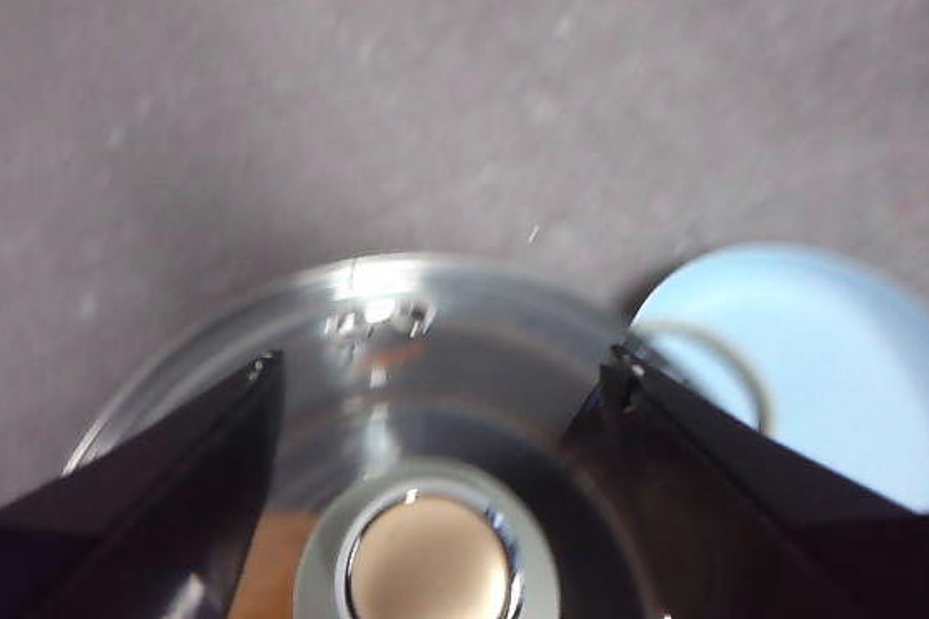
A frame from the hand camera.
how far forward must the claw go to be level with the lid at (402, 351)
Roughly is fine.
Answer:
Approx. 0.15 meters.
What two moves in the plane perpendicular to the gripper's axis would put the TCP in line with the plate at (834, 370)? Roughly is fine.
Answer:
Shift 0.22 meters to the right and 0.16 meters down.
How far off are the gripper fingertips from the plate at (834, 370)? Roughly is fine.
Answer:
Looks like 0.37 meters.
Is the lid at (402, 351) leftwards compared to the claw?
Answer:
Yes
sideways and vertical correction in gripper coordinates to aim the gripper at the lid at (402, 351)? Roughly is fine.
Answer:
The in-plane displacement from the gripper axis to the lid at (402, 351) amounts to 0.02 meters to the left and 0.09 meters down.
